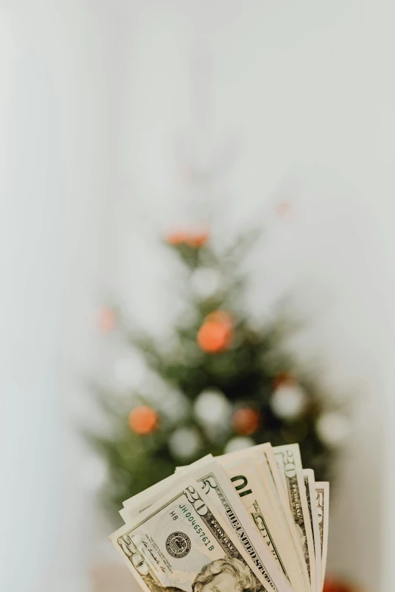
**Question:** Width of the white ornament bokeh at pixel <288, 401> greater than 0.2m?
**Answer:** No

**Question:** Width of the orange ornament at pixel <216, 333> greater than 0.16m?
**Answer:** No

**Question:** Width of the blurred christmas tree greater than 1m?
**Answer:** No

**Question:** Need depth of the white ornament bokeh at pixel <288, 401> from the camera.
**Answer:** Around 1.57m

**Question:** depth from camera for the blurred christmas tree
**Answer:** Around 1.56m

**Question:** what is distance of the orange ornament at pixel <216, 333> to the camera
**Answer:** Around 1.52m

